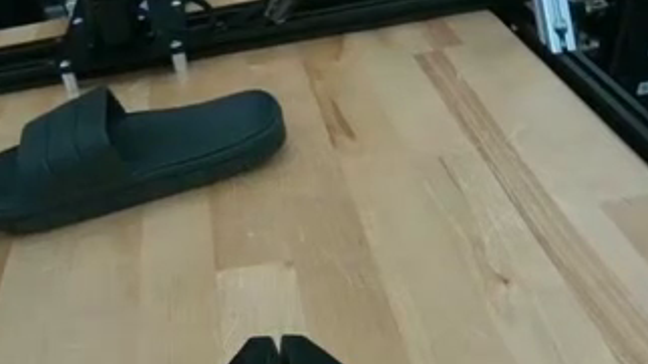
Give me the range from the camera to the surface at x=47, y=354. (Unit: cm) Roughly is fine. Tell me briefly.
About 34 centimeters from the camera.
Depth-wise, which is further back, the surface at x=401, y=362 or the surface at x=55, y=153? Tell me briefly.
The surface at x=55, y=153 lies farther out.
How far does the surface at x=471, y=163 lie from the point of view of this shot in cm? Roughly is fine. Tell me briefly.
Maybe 47 centimeters.
